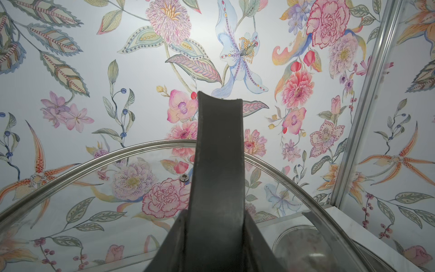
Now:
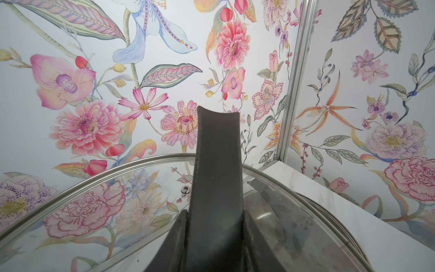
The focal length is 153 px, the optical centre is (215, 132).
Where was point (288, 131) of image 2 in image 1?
[347, 176]
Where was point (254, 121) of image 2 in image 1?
[309, 158]
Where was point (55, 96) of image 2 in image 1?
[175, 114]
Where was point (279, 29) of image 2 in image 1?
[343, 78]
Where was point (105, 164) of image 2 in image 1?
[187, 166]
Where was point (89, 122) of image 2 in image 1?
[186, 134]
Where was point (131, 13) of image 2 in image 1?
[229, 67]
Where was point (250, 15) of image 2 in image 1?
[316, 66]
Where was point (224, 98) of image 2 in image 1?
[283, 132]
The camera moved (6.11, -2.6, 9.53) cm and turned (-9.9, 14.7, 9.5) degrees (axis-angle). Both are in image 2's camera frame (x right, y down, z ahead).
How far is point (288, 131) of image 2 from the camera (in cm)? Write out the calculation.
Same point in image 1: (347, 176)
Lens distortion: small
Corrected for the turn = (347, 176) rotated by (9.9, -14.7, -9.5) degrees = (290, 128)
Parallax in y = 128 − 131 = -3 px, too small to triangulate
Depth ≈ 72.5 cm
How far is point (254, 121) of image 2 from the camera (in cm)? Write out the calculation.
Same point in image 1: (309, 158)
Lens distortion: small
Corrected for the turn = (309, 158) rotated by (9.9, -14.7, -9.5) degrees = (262, 119)
Parallax in x = 262 − 254 = 8 px, too small to triangulate
Depth ≈ 61.8 cm
